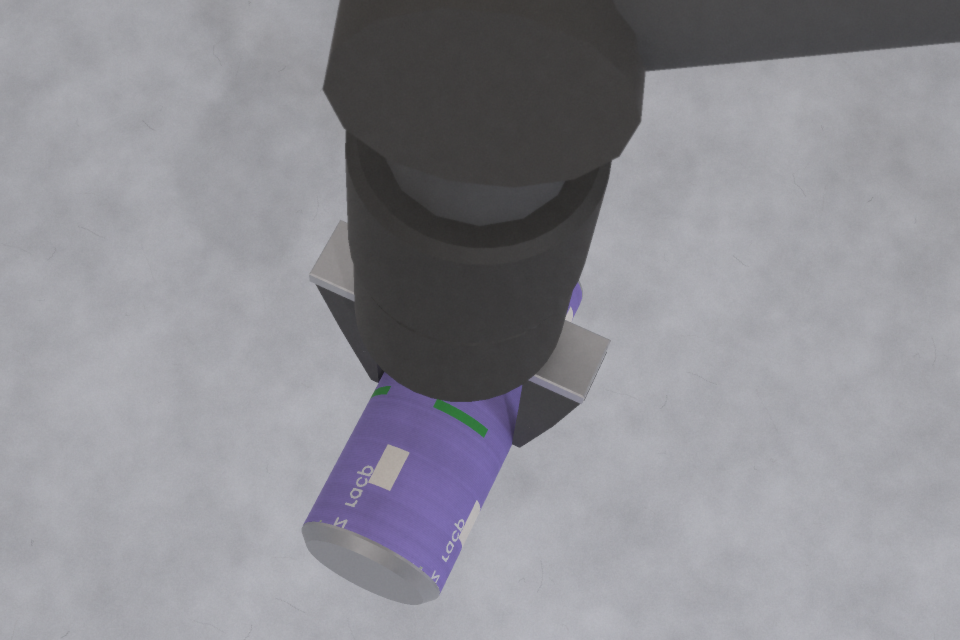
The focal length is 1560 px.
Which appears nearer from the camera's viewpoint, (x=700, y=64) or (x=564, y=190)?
(x=700, y=64)

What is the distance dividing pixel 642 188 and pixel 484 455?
0.445 m

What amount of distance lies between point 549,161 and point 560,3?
0.154 ft

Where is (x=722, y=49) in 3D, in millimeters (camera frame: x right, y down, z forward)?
(47, -52, 302)

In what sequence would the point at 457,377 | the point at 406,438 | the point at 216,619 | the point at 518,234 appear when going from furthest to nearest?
the point at 216,619 → the point at 406,438 → the point at 457,377 → the point at 518,234

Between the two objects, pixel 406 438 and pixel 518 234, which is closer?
pixel 518 234

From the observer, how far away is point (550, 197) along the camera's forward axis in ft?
1.250

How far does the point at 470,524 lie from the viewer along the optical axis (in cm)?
54.2

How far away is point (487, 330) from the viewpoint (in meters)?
0.415

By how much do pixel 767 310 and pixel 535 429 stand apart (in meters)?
0.420

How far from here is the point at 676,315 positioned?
0.918 metres

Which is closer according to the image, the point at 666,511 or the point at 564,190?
the point at 564,190

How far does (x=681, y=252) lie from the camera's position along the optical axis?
936mm

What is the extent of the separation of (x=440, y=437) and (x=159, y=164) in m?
0.491

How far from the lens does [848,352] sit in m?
0.907

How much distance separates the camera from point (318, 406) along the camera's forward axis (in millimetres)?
896

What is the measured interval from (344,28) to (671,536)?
0.604 metres

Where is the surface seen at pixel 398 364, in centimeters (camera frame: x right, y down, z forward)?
(-2.4, 1.3, 45.4)

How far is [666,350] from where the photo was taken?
2.981 ft

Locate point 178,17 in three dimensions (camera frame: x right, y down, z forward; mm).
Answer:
(-196, -197, 1013)

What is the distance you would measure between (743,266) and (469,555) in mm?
241

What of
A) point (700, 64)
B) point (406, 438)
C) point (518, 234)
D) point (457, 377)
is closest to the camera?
point (700, 64)

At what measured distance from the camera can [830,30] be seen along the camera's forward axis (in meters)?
0.291
